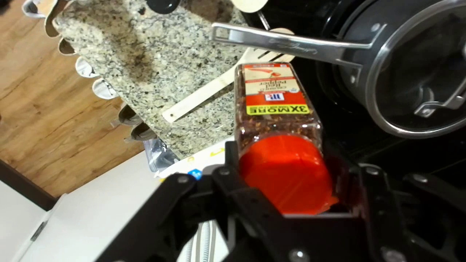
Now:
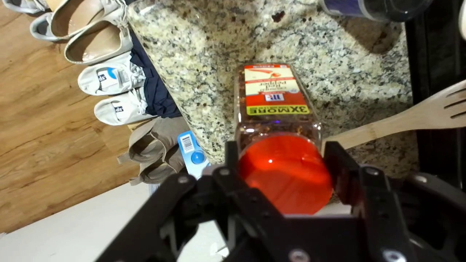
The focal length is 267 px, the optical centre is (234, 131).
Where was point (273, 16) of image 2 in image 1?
[138, 11]
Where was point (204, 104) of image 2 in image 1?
[116, 75]
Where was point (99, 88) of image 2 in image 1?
[91, 72]
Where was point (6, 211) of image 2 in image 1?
[63, 177]
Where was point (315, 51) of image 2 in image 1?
[176, 30]
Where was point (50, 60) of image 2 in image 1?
hidden
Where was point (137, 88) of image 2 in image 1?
hidden
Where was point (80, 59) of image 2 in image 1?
[72, 52]
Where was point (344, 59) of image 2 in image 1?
[199, 32]
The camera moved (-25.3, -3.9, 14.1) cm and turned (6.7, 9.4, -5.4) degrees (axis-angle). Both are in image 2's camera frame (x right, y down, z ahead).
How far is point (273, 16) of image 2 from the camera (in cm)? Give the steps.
Same point in image 1: (138, 11)
Lens distortion: small
Without the rotation = (138, 11) rotated by (-6.7, -9.4, 5.4) degrees = (102, 29)
Parallax in x = 102 - 273 = -171 px
Pixels from centre = 102 - 234 = -132 px
Depth = (focal length * move right - pixels from centre * move ahead) / parallax = (267 * (-25.3) - (-132) * 14.1) / (-171) = (-6755.1 - (-1861.2)) / (-171) = -4893.9 / (-171) = 28.6 cm
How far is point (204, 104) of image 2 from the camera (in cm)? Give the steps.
Same point in image 1: (116, 75)
Lens distortion: small
Without the rotation = (116, 75) rotated by (-6.7, -9.4, 5.4) degrees = (67, 90)
Parallax in x = 67 - 204 = -137 px
Pixels from centre = 67 - 234 = -167 px
Depth = (focal length * move right - pixels from centre * move ahead) / parallax = (267 * (-25.3) - (-167) * 14.1) / (-137) = (-6755.1 - (-2354.7)) / (-137) = -4400.4 / (-137) = 32.1 cm
